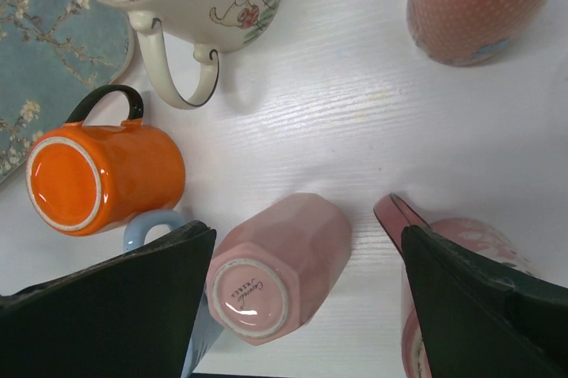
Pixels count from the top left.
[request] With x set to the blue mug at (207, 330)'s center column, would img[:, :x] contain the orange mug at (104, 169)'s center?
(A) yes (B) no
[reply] A
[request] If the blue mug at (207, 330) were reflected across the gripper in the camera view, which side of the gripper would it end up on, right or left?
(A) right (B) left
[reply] A
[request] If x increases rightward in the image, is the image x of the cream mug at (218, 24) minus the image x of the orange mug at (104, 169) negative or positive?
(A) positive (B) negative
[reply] A
